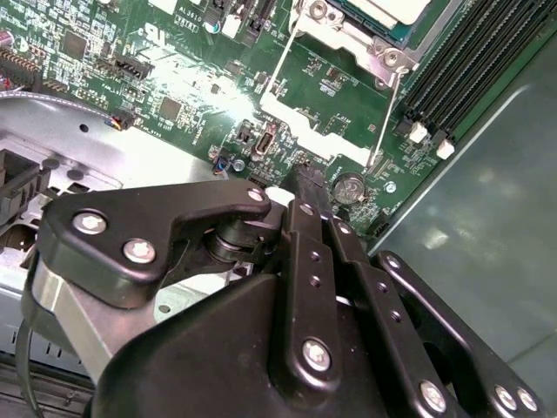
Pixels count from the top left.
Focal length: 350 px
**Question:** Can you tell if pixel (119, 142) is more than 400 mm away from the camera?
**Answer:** No

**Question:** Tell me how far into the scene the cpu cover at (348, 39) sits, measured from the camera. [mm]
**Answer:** The depth is 176 mm.

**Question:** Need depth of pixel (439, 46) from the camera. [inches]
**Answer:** The camera is 7.2 in from pixel (439, 46).

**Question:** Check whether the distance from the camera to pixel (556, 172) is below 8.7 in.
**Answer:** Yes

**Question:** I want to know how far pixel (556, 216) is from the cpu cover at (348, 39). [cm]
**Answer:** About 12.4 cm apart.

